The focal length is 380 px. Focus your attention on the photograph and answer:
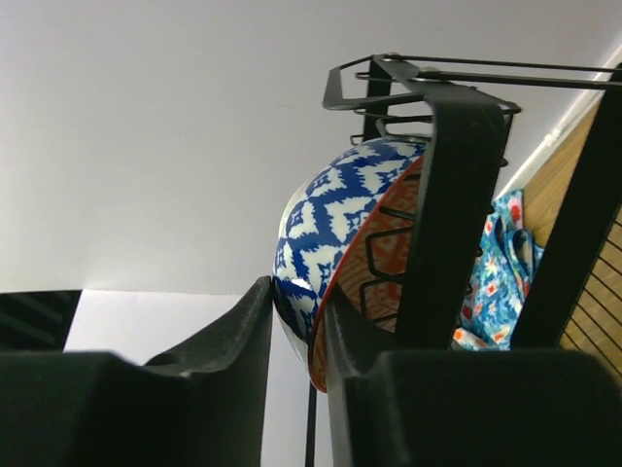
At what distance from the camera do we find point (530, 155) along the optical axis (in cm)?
50.8

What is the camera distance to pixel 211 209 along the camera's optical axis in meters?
0.675

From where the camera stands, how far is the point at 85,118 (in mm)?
488

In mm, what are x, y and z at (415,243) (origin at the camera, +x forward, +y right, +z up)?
(111, 30, -2)

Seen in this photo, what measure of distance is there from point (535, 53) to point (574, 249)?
201 mm

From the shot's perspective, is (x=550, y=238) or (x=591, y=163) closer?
(x=591, y=163)

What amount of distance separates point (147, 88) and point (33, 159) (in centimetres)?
26.0

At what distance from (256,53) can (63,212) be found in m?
0.525

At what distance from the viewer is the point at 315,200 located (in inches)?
4.97

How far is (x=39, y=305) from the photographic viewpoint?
2563mm

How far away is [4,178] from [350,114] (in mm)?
568

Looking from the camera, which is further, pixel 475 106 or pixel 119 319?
pixel 119 319

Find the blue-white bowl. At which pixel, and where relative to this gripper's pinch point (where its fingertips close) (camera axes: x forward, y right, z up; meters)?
(320, 214), offset (-0.028, 0.008, 0.026)

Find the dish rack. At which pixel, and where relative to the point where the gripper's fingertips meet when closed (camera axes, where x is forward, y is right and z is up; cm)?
(457, 195), offset (-4.5, 4.5, 3.1)

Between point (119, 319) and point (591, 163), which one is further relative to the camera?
point (119, 319)

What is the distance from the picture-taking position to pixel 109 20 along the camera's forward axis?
1.223 feet

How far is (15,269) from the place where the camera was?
960mm

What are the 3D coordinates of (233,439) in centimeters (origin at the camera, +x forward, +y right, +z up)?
(7.3, -1.5, -3.9)

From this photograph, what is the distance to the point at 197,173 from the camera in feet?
1.917
